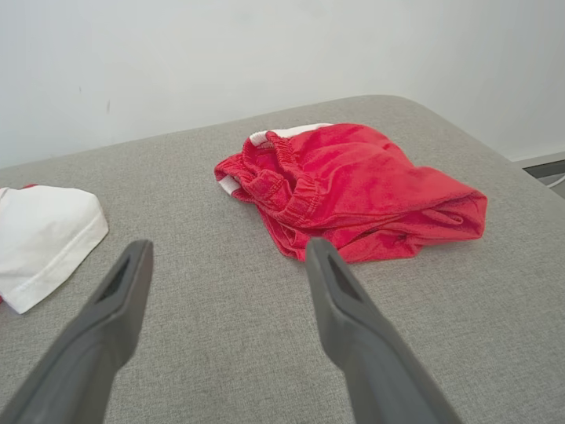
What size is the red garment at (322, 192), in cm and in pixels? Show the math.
Real size ≈ 17.9 cm
Edge pixels: (233, 196), (471, 188)
Apparent size = √((471 - 233)² + (196 - 188)²) = 238 px
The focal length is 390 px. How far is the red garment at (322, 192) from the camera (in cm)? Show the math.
Distance = focal length × real size / apparent size = 390 × 17.9 / 238 = 29.3 cm
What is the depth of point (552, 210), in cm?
32.1
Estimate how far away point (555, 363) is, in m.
0.218
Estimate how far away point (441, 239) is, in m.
0.273
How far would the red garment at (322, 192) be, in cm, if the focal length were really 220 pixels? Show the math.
Distance = focal length × real size / apparent size = 220 × 17.9 / 238 = 16.5 cm
